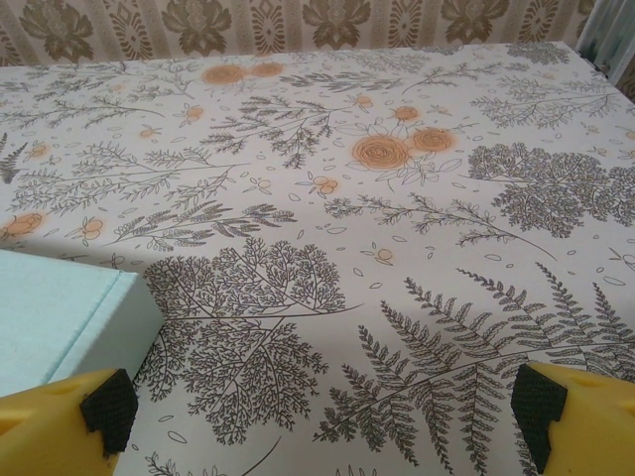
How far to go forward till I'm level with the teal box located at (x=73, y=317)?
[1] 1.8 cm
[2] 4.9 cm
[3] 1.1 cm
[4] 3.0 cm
[2] 4.9 cm

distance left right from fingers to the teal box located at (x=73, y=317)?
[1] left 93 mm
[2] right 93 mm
[1] left 93 mm

